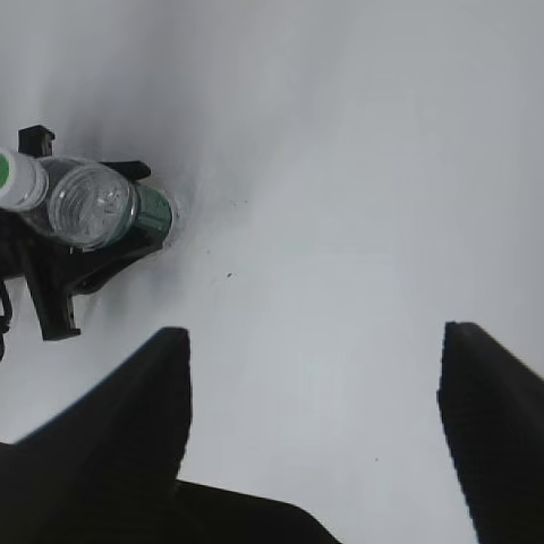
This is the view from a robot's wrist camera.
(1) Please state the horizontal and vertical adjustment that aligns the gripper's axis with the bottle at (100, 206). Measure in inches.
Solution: You'd move 5.3 inches left and 2.0 inches down.
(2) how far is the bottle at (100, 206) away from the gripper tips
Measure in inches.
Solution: The gap is 11.2 inches.
